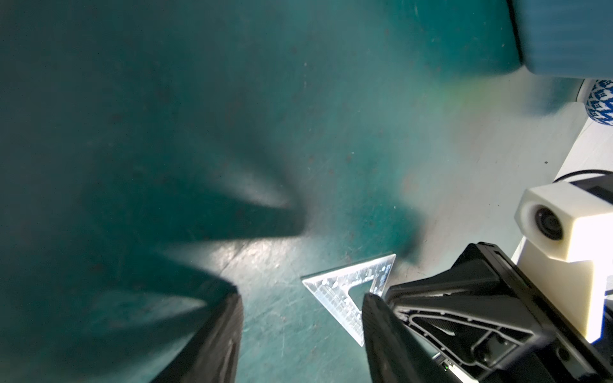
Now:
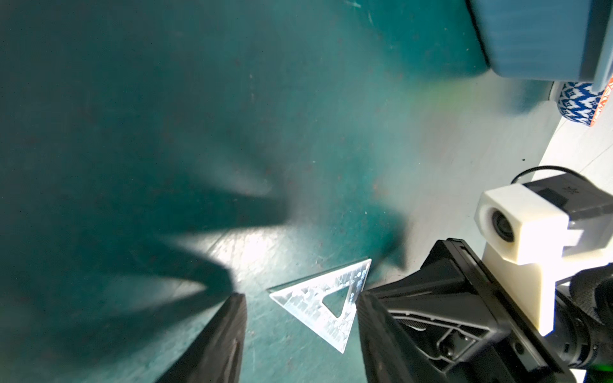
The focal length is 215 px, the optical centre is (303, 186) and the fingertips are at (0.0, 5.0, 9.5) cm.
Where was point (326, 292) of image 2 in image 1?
[352, 284]
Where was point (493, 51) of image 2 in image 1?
[529, 47]
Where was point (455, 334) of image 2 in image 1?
[493, 338]
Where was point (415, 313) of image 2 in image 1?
[451, 312]
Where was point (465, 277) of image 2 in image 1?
[502, 279]
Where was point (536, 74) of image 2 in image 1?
[571, 72]
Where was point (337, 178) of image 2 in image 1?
[372, 170]
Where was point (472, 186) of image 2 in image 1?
[495, 187]
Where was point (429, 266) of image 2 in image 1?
[461, 265]
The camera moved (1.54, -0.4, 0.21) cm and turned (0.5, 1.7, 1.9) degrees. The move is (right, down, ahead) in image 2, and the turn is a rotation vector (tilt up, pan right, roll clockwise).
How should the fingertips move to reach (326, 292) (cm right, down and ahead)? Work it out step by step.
Same point in image 1: (352, 284)
Lens distortion: small
With the camera's turn undone = (352, 284) rotated by (-0.5, -1.7, -1.9) degrees = (349, 284)
Disparity in x = 349 − 326 = 23 px
Pixels from centre = 349 − 303 = 46 px
Depth = (focal length × move right − pixels from centre × move ahead) / disparity = (215 × 1.54 − 46 × 0.21) / 23 = (331.1 − 9.66) / 23 = 321.44 / 23 = 14.0 cm
Right of the camera ≈ 1.5 cm
Down from the camera ≈ 6.5 cm
From the fingertips = (right, down, depth) − fingertips = (1.5, 6.5, 14.0) − (0.0, 5.0, 9.5) = (1.5, 1.5, 4.5) cm
Between the fingers? no
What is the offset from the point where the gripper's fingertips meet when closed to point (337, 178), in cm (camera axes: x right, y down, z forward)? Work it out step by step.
Same point in image 1: (372, 170)
Lens distortion: small
With the camera's turn undone = (372, 170) rotated by (-0.5, -1.7, -1.9) degrees = (364, 170)
Disparity in x = 364 − 337 = 27 px
Pixels from centre = 364 − 303 = 61 px
Depth = (focal length × move right − pixels from centre × move ahead) / disparity = (215 × 1.54 − 61 × 0.21) / 27 = (331.1 − 12.81) / 27 = 318.29 / 27 = 11.8 cm
Right of the camera = (x − centre x) × depth / focal length = (337 − 303) × 11.8 / 215 = 1.9 cm
Down from the camera = (y − centre y) × depth / focal length = (178 − 186) × 11.8 / 215 = -0.4 cm
From the fingertips = (right, down, depth) − fingertips = (1.9, -0.4, 11.8) − (0.0, 5.0, 9.5) = (1.9, -5.4, 2.3) cm
Between the fingers? no
